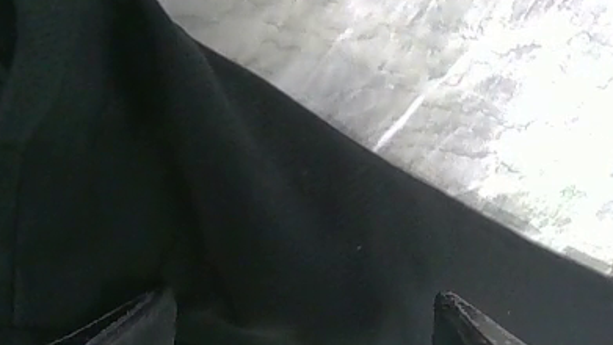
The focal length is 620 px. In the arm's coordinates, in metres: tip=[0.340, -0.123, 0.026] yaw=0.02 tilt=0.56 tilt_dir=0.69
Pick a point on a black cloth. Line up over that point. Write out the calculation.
Black cloth: at (49, 163)
Spot straight below the gripper: (280, 277)
Offset right in the picture ≈ -0.047 m
Offset up in the picture ≈ 0.040 m
Picture right, in the arm's axes = (cos(yaw), sin(yaw)) = (cos(0.02), sin(0.02)) = (1.000, 0.020)
Picture up, in the arm's axes = (-sin(yaw), cos(yaw)) = (-0.020, 1.000)
Move = offset right × picture right + offset up × picture up = -0.047 × (1.000, 0.020) + 0.040 × (-0.020, 1.000) = (-0.048, 0.039) m
Goal = tip + move = (0.340, -0.123) + (-0.048, 0.039) = (0.292, -0.084) m
Distance to move = √((-0.048)² + 0.039²) = 0.062 m
Lined up to begin with (within 0.02 m)? 0.062 ≥ 0.02, so no
